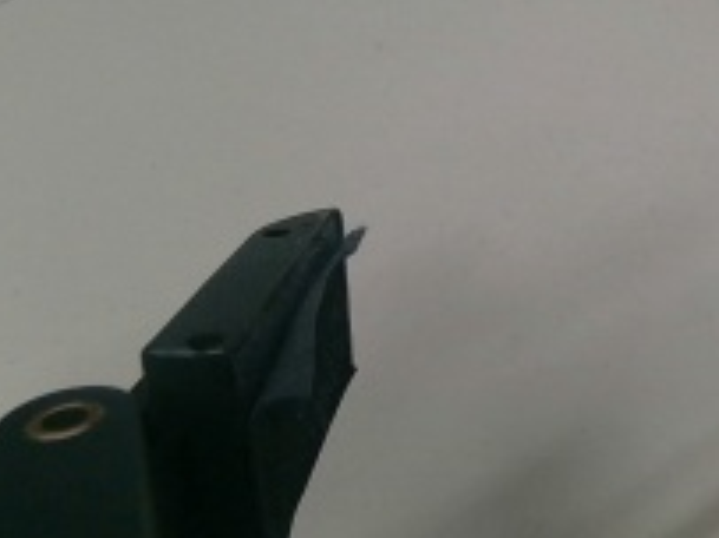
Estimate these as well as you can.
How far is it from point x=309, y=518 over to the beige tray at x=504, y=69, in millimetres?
107
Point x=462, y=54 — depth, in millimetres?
182
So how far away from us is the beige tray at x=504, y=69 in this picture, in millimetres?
179
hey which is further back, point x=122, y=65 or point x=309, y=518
point x=122, y=65
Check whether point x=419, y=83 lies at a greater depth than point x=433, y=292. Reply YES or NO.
YES
